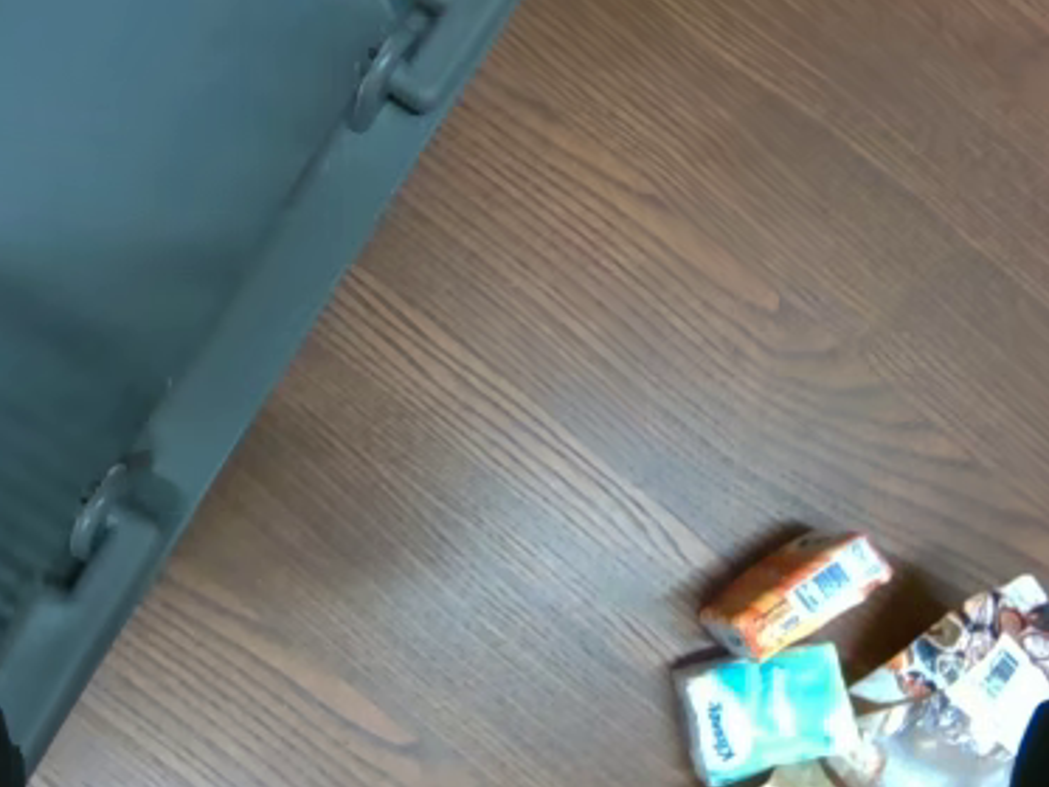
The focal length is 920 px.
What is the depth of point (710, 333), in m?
0.461
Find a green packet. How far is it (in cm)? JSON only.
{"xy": [766, 709], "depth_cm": 42.5}
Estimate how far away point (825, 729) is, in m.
0.427
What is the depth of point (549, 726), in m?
0.445
